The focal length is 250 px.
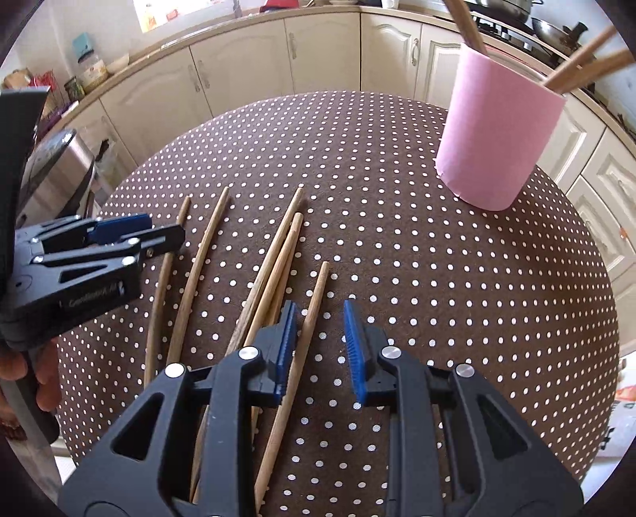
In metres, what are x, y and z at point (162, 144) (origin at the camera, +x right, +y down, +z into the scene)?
(-0.722, -0.462, 0.885)

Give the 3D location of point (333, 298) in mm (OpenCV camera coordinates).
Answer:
(8, 32, 144)

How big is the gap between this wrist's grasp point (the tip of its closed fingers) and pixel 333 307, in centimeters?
1.4

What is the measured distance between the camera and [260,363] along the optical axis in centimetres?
8.0

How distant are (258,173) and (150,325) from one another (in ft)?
0.507

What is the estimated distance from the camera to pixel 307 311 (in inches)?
5.45

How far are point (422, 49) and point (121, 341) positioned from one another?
1257mm

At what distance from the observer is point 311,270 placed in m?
0.155

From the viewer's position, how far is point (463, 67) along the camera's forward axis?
0.112 meters

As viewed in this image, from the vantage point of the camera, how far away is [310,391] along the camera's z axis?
0.376ft

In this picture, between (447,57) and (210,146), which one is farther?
(447,57)

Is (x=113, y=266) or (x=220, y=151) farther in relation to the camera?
(x=220, y=151)

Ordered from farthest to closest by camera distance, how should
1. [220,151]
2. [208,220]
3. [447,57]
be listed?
[447,57]
[220,151]
[208,220]

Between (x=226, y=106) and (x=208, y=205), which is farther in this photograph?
(x=226, y=106)

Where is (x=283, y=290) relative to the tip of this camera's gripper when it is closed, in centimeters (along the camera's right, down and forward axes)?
(-2.3, -0.9, 1.6)

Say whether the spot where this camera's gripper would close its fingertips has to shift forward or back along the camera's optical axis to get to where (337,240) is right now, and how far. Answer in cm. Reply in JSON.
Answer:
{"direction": "forward", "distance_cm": 3.7}

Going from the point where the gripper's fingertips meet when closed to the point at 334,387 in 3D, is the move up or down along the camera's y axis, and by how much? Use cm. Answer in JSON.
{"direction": "down", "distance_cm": 4.0}

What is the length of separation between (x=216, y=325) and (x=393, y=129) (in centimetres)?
24.3

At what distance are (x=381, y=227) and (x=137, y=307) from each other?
0.645 feet

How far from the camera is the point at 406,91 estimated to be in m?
0.999

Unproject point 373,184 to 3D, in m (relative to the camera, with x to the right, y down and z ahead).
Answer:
(0.044, -0.049, 0.191)

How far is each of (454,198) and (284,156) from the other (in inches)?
6.16

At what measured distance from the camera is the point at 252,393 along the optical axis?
6.9 centimetres

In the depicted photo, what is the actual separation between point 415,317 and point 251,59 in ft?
3.785

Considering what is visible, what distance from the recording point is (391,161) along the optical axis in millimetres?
204

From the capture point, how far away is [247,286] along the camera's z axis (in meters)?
0.152

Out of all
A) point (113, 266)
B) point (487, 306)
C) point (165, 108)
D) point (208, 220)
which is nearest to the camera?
point (113, 266)
